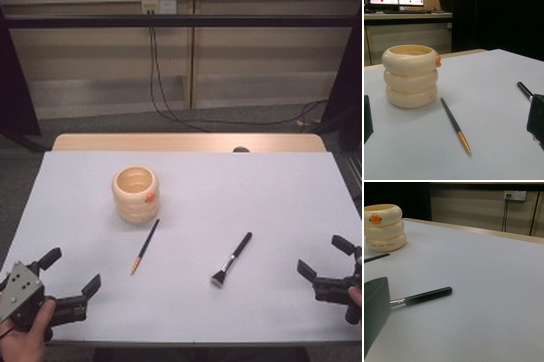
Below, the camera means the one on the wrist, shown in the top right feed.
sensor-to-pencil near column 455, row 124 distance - 258 millimeters.
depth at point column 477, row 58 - 601 millimeters.
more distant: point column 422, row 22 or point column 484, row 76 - Point column 422, row 22.
